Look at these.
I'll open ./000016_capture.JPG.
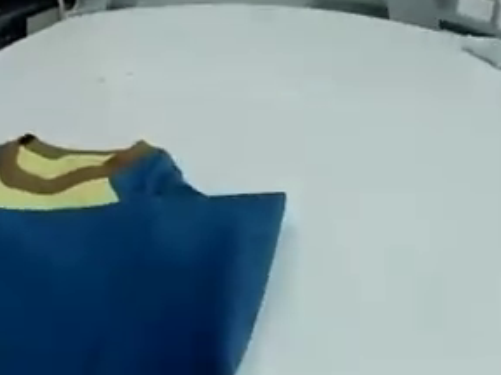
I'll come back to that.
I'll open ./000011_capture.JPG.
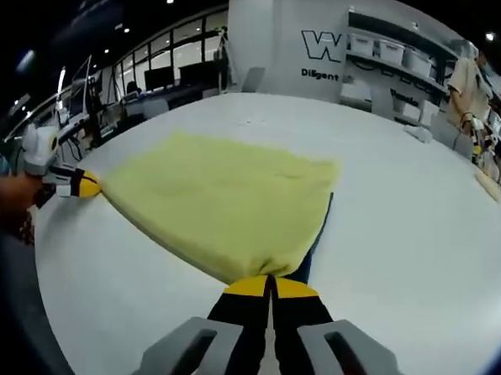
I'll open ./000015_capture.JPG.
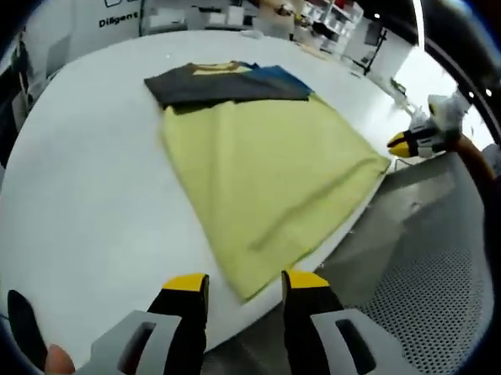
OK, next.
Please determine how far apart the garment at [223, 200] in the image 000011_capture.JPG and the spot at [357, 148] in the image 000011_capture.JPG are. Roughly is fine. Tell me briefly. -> ~323 mm
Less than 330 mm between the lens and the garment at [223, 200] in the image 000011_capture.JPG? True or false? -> True.
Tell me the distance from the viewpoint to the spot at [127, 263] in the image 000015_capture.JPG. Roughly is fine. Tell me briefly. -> Roughly 111 mm.
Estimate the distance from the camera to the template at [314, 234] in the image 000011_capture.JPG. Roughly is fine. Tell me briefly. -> Around 144 mm.
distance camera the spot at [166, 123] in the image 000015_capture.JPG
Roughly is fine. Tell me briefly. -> That's 198 mm.
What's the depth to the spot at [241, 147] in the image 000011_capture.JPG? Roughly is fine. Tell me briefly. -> About 299 mm.
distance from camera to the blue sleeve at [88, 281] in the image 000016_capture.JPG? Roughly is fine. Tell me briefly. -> Estimated at 160 mm.
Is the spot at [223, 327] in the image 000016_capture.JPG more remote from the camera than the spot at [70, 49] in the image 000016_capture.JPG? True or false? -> False.
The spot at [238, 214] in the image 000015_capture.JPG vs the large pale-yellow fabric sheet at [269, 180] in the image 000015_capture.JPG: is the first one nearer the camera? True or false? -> True.
